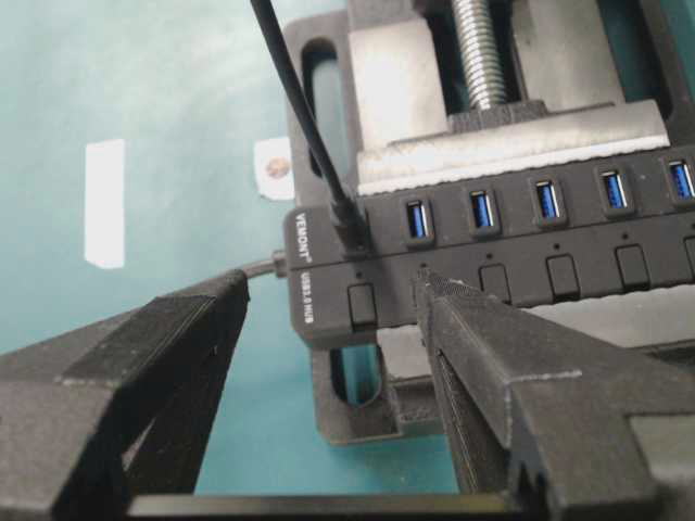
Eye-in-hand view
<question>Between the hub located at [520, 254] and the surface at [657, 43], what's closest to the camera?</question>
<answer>Should be the hub located at [520, 254].</answer>
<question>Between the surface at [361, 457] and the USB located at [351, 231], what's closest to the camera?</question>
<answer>Should be the USB located at [351, 231].</answer>
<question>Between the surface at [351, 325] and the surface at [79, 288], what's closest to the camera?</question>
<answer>Should be the surface at [351, 325].</answer>
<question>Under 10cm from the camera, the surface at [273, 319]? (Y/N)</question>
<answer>N</answer>
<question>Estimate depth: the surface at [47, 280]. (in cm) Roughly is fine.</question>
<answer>That's 30cm.</answer>
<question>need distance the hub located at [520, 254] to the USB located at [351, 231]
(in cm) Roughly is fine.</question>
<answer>Close to 5cm.</answer>
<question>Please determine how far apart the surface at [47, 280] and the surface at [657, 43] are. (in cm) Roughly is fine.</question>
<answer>It's about 27cm.</answer>
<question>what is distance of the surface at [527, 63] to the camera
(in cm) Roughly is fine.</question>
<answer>I'd estimate 27cm.</answer>
